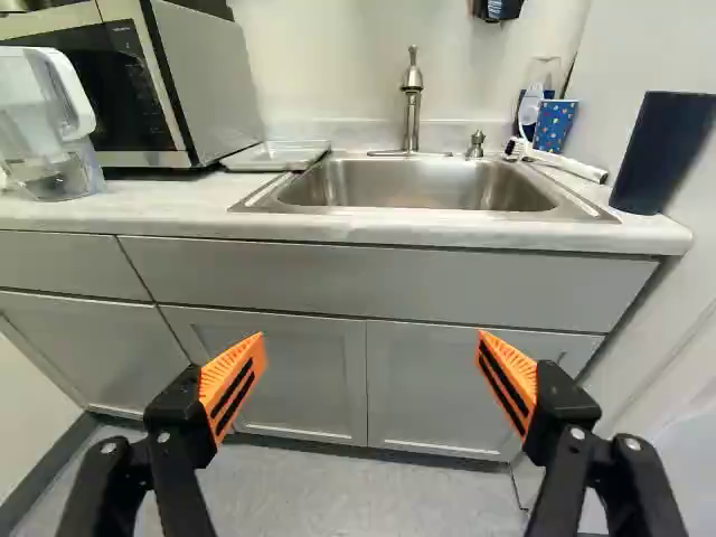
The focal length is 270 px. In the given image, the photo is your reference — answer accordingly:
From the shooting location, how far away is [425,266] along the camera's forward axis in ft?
1.448

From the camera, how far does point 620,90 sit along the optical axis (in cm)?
52.4

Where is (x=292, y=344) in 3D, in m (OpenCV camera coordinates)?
(-0.169, 0.144, 0.593)

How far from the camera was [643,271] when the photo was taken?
40.3 centimetres

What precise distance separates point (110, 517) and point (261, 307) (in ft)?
1.543

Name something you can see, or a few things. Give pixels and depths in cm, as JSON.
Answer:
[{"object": "navy tumbler", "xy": [662, 156], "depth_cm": 36.6}, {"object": "countertop", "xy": [151, 207], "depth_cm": 47.8}]

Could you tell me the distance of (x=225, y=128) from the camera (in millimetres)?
706

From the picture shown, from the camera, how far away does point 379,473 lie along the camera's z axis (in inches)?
33.46

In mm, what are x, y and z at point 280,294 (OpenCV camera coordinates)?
(-169, 30, 509)

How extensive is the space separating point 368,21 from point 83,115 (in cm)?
72.0

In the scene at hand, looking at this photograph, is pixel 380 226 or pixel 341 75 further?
pixel 341 75

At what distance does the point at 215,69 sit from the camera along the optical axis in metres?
0.650

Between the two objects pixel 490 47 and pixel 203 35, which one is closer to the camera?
pixel 203 35

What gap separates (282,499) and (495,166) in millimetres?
1155

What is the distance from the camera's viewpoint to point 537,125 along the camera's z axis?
27.58 inches

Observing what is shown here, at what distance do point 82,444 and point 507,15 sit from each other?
1.838 meters

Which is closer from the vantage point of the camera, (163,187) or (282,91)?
(163,187)

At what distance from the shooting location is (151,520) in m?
0.731
